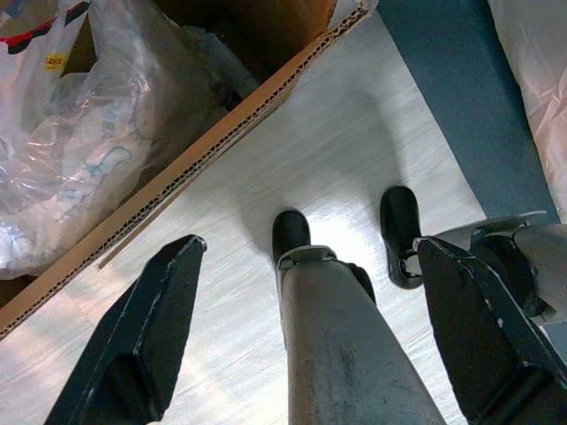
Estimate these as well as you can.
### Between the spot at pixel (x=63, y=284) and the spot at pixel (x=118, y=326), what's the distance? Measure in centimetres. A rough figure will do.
From the spot at pixel (x=63, y=284) to the spot at pixel (x=118, y=326) it is 19 cm.

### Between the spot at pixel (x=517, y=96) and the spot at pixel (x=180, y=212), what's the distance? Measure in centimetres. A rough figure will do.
From the spot at pixel (x=517, y=96) to the spot at pixel (x=180, y=212) it is 53 cm.

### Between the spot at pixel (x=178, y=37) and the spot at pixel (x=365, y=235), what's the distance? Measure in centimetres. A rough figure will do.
From the spot at pixel (x=178, y=37) to the spot at pixel (x=365, y=235) it is 46 cm.

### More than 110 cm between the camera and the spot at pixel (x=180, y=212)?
no

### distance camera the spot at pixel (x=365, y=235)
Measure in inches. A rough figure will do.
In this image, the depth of the spot at pixel (x=365, y=235) is roughly 26 in.

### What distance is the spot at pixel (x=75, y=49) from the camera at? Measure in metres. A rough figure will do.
The spot at pixel (x=75, y=49) appears at a camera distance of 0.31 m.

